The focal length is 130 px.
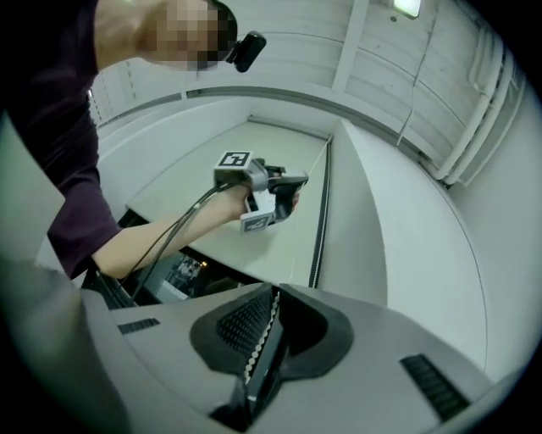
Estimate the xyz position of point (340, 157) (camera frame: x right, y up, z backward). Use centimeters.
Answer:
(28.9, 25.1, -47.7)

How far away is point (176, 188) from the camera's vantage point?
0.42 metres

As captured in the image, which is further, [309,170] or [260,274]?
[309,170]

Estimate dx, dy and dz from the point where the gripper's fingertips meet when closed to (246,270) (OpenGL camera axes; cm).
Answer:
(-5.9, -9.0, -21.2)

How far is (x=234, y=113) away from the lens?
2.627 ft

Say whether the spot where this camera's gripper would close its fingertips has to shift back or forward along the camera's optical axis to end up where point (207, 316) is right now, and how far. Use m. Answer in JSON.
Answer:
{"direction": "back", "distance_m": 0.056}

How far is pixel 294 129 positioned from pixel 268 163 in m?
0.55

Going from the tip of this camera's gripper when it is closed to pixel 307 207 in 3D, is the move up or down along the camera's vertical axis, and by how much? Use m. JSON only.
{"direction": "up", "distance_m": 0.086}

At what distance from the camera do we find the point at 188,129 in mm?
525

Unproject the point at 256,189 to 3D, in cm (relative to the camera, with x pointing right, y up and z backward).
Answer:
(-2.8, 4.7, -22.2)

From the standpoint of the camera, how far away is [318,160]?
2.124 ft

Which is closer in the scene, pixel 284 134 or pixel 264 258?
pixel 264 258

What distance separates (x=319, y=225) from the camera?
42.3cm

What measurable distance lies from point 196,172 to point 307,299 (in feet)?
1.92

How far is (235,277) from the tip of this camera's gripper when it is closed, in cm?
24.7

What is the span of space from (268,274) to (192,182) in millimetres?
434

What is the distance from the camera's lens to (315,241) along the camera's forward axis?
38.9 centimetres

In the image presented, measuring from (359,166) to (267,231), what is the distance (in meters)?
0.32

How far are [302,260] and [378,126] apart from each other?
4.097 feet

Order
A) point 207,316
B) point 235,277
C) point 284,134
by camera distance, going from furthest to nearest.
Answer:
1. point 284,134
2. point 235,277
3. point 207,316

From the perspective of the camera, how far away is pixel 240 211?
0.23m

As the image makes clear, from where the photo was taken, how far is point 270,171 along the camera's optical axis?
9.60 inches

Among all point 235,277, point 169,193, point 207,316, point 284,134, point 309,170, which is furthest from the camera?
point 284,134

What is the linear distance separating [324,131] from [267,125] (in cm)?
47.4

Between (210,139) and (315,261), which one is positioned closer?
(315,261)

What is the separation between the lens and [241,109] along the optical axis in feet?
2.82

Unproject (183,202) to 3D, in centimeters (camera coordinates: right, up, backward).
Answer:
(-31.0, 5.0, -39.6)
